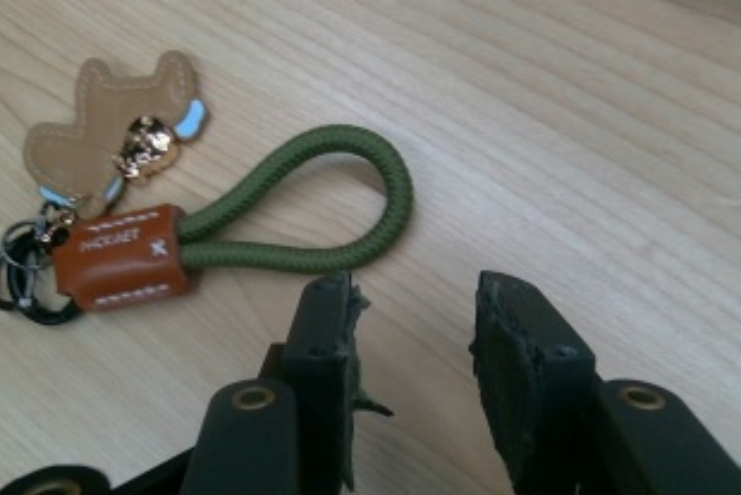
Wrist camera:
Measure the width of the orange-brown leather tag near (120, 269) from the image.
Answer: Approx. 0.024m.
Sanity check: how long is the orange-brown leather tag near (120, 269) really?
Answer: Approx. 0.035m.
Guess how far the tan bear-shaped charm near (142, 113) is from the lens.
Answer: Approx. 0.151m.
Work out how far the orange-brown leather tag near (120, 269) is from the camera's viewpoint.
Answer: Approx. 0.137m.
